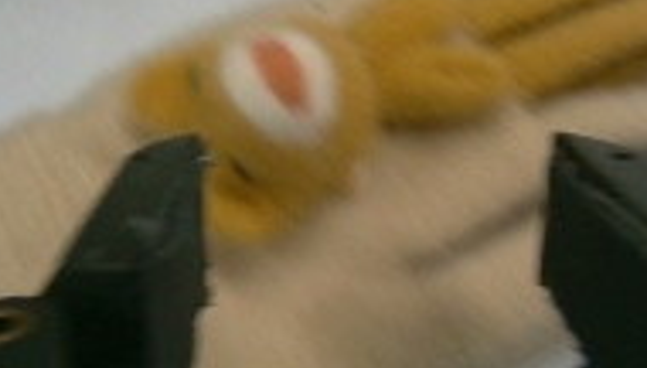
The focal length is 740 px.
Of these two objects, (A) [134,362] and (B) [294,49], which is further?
(B) [294,49]

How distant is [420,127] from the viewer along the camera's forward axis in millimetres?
184

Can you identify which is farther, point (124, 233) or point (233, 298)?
point (233, 298)

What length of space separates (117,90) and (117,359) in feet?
0.473

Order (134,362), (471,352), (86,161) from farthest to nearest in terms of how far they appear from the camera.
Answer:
(86,161) > (471,352) > (134,362)

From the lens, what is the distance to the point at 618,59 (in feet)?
0.629

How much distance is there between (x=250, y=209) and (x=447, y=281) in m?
0.047

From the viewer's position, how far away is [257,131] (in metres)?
0.161

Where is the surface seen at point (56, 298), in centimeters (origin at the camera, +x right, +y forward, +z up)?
(-2.6, 7.2, -1.1)

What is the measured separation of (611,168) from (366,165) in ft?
0.299

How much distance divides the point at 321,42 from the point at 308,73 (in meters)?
0.010

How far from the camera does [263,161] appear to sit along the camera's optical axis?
0.539 ft

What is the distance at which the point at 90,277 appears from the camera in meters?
0.071

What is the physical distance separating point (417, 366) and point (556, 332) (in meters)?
0.031

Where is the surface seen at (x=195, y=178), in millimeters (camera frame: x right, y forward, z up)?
(-16, 95, 1)

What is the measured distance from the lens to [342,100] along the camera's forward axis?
16.5 cm

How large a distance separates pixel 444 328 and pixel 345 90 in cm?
5.7

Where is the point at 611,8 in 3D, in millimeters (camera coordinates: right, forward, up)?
(76, 195, 46)

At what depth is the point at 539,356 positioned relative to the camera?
16.1 cm

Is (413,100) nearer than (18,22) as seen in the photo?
Yes

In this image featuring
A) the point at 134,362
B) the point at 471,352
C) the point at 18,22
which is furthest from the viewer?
the point at 18,22

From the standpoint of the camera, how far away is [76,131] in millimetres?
201

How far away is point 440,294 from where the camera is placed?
166 mm
